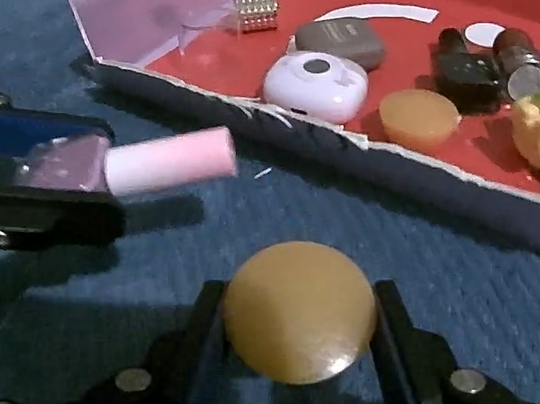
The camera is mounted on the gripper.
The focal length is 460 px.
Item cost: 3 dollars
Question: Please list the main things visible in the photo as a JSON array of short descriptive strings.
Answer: ["round tan object in the foreground", "black gripper jaws", "pink and white cylinder", "dark blue fabric surface", "open box with a red interior", "white rounded device", "dark grey rounded object", "second round tan object", "black container with a blue interior"]

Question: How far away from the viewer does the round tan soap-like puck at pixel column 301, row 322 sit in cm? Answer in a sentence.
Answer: The distance between the lens and the round tan soap-like puck at pixel column 301, row 322 is 10.7 cm.

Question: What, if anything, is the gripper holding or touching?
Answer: A round tan object

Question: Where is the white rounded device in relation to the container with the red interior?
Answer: The white rounded device is in the container with the red interior.

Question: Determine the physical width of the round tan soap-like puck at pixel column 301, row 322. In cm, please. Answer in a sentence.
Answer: Width-wise, the round tan soap-like puck at pixel column 301, row 322 comes in at 3.7 cm.

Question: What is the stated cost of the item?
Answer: 3 dollars

